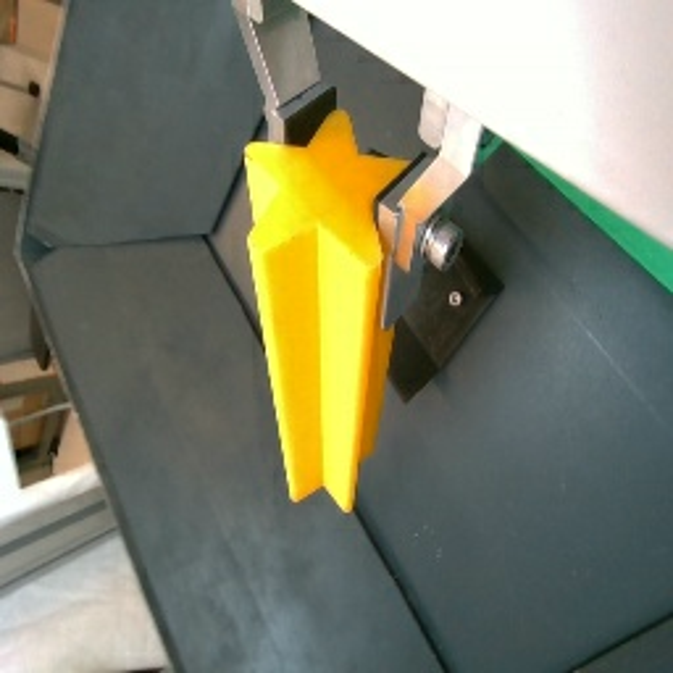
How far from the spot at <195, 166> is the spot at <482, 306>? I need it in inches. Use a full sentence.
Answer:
The spot at <195, 166> lies at a distance from the spot at <482, 306> of about 13.8 in.
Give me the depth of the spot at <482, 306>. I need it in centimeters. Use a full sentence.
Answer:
In this image, the depth of the spot at <482, 306> is roughly 34.4 cm.
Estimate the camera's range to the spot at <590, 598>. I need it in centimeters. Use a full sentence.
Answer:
In camera coordinates, the spot at <590, 598> has a depth of 32.2 cm.
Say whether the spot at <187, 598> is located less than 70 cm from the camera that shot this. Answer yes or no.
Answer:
Yes.
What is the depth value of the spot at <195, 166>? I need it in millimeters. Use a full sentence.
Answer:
Measured from the camera, the spot at <195, 166> is 491 mm away.
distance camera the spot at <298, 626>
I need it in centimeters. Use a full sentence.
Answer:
The distance between the lens and the spot at <298, 626> is 39.7 cm.
